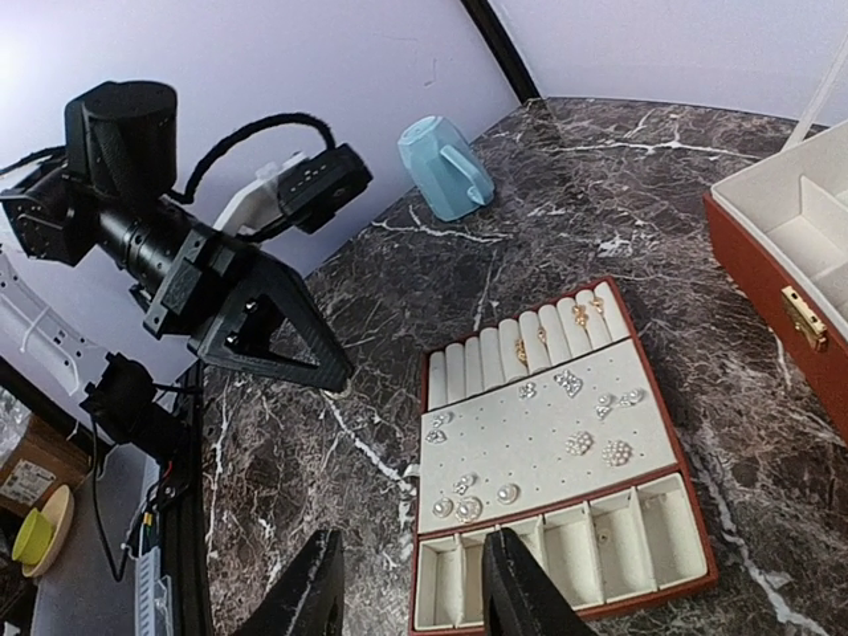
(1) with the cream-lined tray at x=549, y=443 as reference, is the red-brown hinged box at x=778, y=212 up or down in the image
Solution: Up
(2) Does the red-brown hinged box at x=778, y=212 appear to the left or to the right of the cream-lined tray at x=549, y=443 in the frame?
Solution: Right
